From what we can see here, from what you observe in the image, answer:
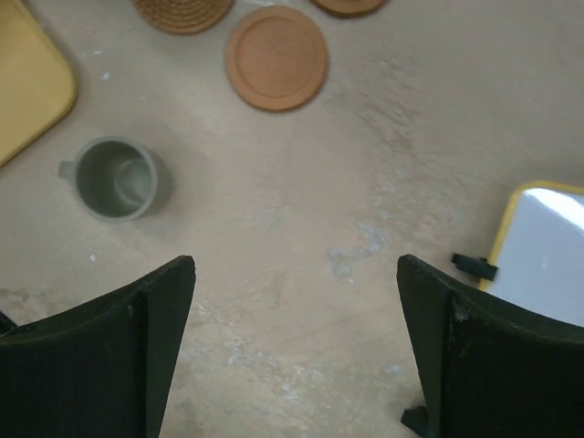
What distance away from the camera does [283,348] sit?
0.334 m

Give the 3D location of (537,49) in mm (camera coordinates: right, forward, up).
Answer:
(215, 317, 156)

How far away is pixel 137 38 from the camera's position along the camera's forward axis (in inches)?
12.47

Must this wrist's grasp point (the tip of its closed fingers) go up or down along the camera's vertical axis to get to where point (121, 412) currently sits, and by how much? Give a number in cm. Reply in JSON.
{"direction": "down", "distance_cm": 3.1}

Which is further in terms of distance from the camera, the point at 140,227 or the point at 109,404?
the point at 140,227

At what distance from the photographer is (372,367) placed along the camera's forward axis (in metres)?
0.335

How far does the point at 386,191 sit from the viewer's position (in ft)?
1.066

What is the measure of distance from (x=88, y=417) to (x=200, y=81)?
299 millimetres

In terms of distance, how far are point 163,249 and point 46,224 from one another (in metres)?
0.111

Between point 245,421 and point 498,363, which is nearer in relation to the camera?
point 498,363

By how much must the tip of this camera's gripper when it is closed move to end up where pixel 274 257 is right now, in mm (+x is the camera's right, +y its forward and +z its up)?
(-21, 179, -15)

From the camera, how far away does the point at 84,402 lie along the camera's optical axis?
0.240 feet

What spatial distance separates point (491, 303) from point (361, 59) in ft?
0.921

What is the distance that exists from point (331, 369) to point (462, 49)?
12.38 inches

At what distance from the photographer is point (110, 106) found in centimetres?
32.0

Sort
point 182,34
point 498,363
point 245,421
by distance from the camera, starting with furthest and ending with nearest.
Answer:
point 245,421, point 182,34, point 498,363

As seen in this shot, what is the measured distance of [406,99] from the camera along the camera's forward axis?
12.60 inches

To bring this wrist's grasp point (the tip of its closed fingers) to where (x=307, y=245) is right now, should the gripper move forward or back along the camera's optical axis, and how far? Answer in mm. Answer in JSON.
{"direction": "forward", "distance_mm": 179}

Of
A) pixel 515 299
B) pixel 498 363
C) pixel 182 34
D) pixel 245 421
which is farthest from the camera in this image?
pixel 245 421

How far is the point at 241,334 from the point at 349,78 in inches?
9.95

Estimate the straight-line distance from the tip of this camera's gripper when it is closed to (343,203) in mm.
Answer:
184

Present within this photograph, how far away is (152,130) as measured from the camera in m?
0.322

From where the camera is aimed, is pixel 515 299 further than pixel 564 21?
No

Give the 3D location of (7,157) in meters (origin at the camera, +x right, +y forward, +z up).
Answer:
(-0.259, 0.316, 0.059)

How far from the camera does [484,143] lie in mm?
322

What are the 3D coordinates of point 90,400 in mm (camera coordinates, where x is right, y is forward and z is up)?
(-44, 75, -38)

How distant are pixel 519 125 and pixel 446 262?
0.460ft
